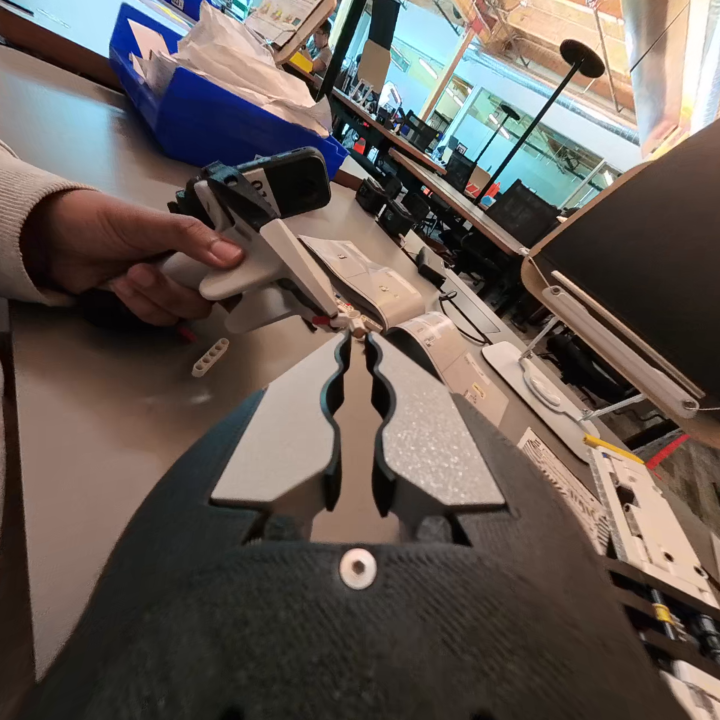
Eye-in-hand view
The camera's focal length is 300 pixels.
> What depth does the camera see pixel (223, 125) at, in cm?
Roughly 39.8cm from the viewpoint.
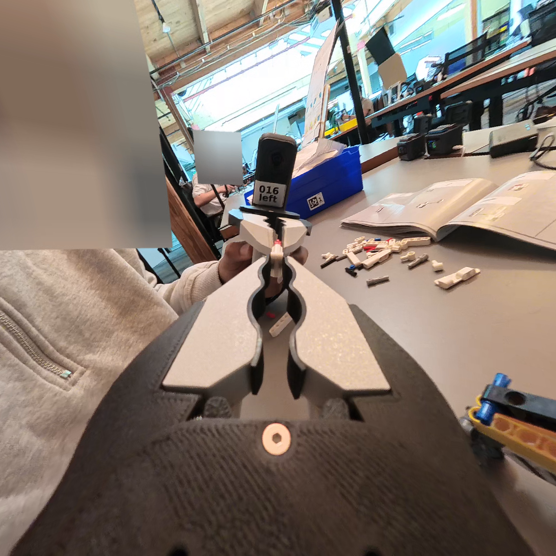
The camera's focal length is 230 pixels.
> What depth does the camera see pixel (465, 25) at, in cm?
Roughly 475.1cm from the viewpoint.
